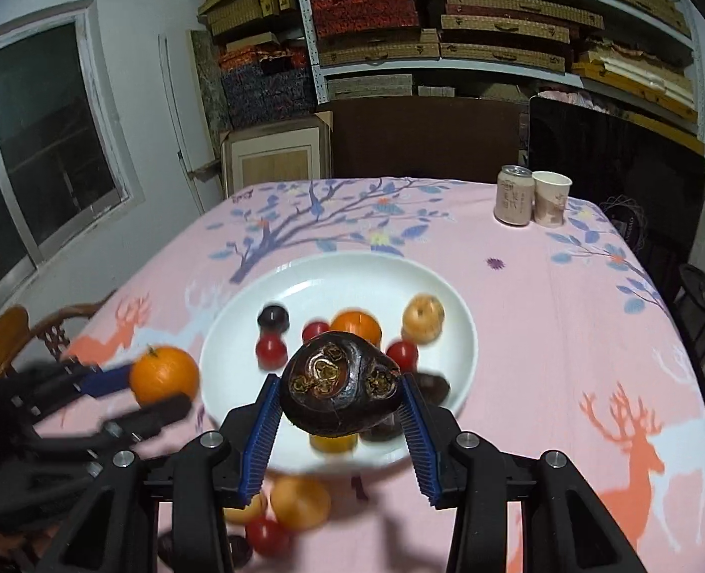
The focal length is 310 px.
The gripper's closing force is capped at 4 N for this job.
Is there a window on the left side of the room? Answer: Yes, there is a window on the left wall.
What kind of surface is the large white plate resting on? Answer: A table with a pink patterned tablecloth
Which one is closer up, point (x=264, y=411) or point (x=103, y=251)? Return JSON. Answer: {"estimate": "point (x=264, y=411)"}
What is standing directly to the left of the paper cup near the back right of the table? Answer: It is a drink can.
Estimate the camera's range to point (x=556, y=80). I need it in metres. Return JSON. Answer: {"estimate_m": 0.846}
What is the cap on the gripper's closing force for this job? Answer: The closing force is capped at 4 N.
